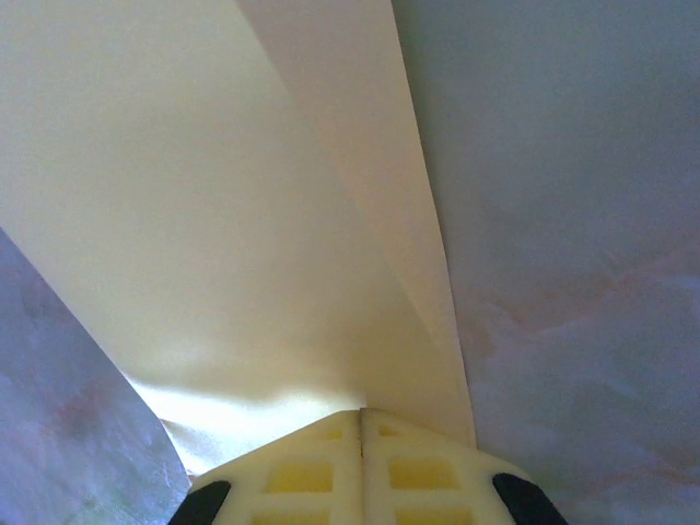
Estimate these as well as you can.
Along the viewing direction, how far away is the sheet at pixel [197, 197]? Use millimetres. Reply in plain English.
Around 95 millimetres.
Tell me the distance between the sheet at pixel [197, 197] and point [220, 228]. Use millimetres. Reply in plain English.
I'd say 9 millimetres.
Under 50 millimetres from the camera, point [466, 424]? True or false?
False
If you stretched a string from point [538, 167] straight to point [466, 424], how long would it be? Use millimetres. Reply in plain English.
~49 millimetres
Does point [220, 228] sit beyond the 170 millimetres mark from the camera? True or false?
False
